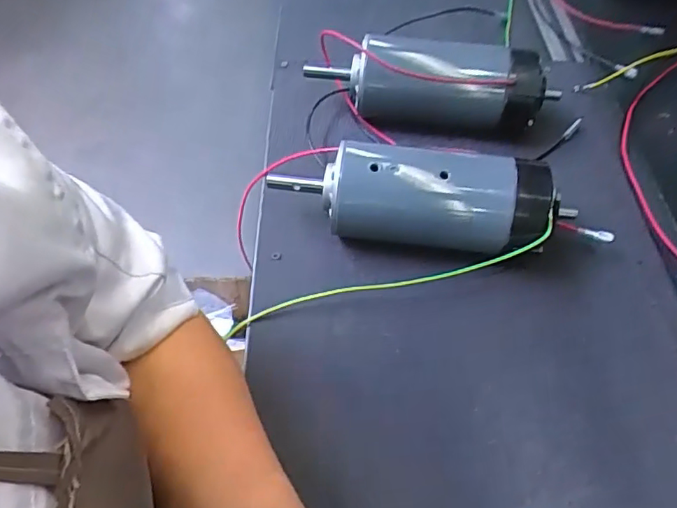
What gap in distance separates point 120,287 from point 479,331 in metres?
0.250

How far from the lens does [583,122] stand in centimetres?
52.7

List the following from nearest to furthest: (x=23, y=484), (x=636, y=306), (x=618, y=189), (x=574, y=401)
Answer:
(x=23, y=484) → (x=574, y=401) → (x=636, y=306) → (x=618, y=189)

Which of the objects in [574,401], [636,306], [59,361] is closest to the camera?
[59,361]

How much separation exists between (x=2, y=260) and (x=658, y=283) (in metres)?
0.436

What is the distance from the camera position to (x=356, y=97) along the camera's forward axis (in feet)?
1.673

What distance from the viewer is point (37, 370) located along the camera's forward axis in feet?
0.624

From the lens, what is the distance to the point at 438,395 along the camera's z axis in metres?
0.369

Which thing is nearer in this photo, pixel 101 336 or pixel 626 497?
pixel 101 336

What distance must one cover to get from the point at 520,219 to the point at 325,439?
20.4 cm

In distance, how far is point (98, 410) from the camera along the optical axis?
206 millimetres

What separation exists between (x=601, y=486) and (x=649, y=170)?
0.980ft

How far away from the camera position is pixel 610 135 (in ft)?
1.711

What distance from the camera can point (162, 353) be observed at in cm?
28.9

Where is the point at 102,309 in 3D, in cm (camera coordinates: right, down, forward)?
(-10.3, 2.4, 24.5)

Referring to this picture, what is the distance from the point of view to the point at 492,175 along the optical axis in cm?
39.6

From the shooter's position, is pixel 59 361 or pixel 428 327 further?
pixel 428 327

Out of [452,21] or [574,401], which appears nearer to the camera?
[574,401]

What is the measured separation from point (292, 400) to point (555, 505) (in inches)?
6.72

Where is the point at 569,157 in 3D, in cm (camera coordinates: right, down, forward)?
(21.0, -8.7, 50.9)

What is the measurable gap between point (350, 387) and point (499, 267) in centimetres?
15.7

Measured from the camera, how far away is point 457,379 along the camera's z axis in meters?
0.377

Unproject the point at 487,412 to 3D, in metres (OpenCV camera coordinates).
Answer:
(0.096, 0.103, 0.363)
